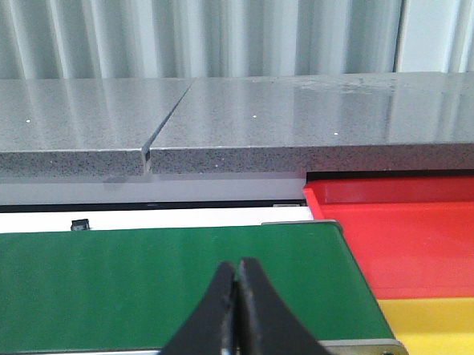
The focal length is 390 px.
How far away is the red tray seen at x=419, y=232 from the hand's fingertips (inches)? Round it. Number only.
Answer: 17
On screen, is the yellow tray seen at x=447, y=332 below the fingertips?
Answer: Yes
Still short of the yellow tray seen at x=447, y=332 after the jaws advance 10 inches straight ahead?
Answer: No
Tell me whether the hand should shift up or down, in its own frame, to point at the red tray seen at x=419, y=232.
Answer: down
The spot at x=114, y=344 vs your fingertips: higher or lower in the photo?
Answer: Lower
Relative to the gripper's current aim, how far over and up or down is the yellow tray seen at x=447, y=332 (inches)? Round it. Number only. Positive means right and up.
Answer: [+7, -7]
